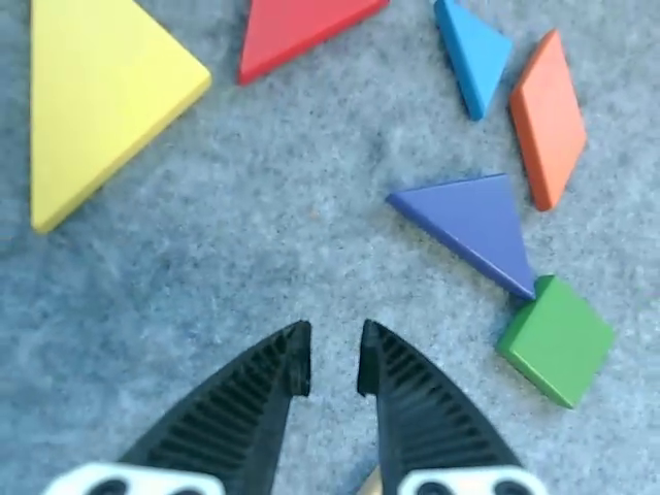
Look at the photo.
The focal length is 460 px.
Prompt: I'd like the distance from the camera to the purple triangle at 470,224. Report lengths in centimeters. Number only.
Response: 16.6

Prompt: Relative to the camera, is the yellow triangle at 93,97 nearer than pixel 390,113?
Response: yes

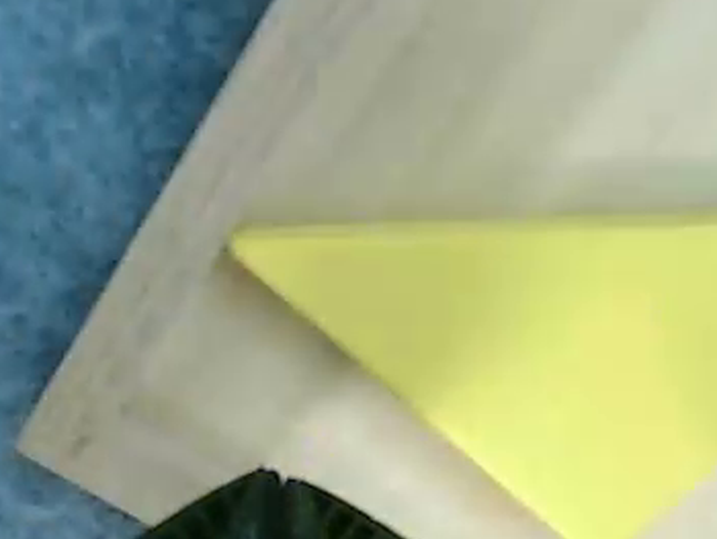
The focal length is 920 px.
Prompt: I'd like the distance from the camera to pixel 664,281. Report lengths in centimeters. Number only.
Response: 12.1

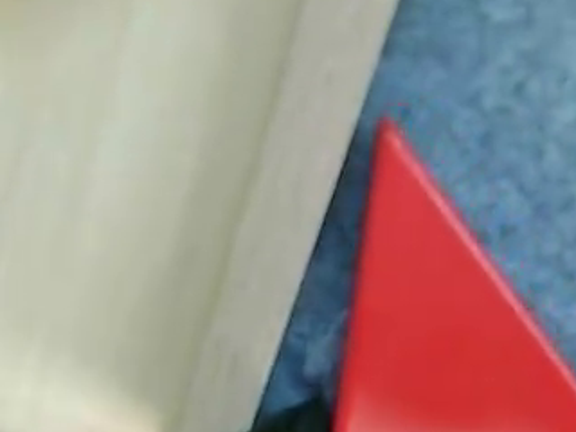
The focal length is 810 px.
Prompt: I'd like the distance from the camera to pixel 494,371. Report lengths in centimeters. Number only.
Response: 10.3

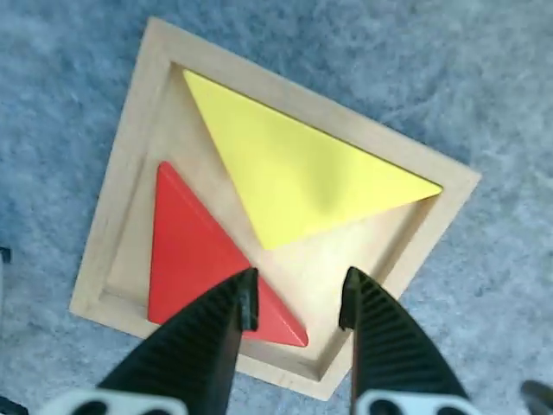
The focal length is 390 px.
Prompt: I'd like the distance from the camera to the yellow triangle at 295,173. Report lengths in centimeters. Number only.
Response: 13.4

